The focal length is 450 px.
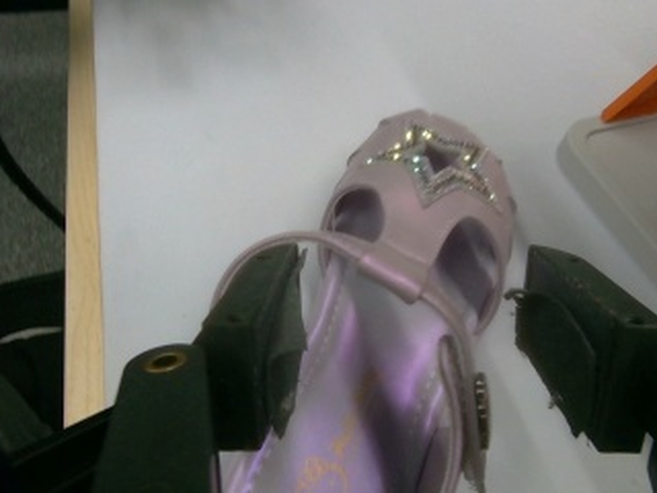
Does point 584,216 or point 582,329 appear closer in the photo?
point 582,329

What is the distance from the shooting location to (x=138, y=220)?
193 mm

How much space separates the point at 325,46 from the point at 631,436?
0.838 ft

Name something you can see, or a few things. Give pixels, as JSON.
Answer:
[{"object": "shiny star", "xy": [436, 161]}]

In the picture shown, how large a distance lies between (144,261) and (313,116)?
11.0 cm

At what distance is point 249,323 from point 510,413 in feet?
0.389

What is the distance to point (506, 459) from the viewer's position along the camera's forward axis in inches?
5.54

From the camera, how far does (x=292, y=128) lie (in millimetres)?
227

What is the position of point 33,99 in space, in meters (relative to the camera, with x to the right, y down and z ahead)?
(-0.756, -0.379, 1.221)

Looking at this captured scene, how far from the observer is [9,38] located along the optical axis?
136.0 centimetres

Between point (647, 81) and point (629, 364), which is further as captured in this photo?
point (647, 81)

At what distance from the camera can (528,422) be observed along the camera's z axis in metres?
0.147

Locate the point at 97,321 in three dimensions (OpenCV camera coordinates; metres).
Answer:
(-0.084, 0.028, 0.171)

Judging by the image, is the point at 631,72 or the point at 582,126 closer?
the point at 582,126

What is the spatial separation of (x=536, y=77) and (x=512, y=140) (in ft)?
0.208

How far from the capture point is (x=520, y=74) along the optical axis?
0.257 m

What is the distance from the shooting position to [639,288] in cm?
17.6

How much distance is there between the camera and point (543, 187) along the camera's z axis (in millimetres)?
208
